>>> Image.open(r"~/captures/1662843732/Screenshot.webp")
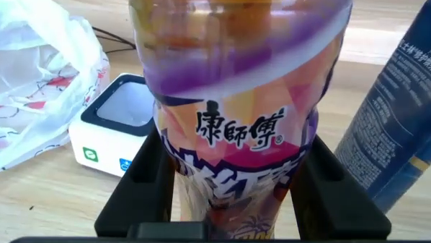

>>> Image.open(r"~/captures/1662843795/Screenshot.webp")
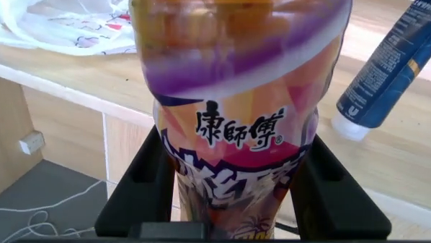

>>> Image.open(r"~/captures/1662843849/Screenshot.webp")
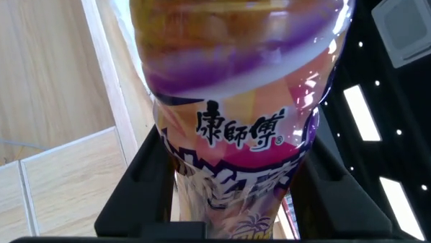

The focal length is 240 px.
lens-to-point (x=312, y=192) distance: 8.0 cm
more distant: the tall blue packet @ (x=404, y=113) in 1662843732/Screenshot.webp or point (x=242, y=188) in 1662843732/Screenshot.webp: the tall blue packet @ (x=404, y=113) in 1662843732/Screenshot.webp
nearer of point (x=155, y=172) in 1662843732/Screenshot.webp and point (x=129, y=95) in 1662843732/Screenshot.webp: point (x=155, y=172) in 1662843732/Screenshot.webp
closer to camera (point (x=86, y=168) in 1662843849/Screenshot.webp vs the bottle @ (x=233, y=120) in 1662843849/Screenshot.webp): the bottle @ (x=233, y=120) in 1662843849/Screenshot.webp
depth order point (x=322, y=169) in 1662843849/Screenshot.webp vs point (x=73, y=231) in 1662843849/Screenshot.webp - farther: point (x=73, y=231) in 1662843849/Screenshot.webp
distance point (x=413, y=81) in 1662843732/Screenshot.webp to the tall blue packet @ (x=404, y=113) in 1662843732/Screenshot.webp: 2.4 cm
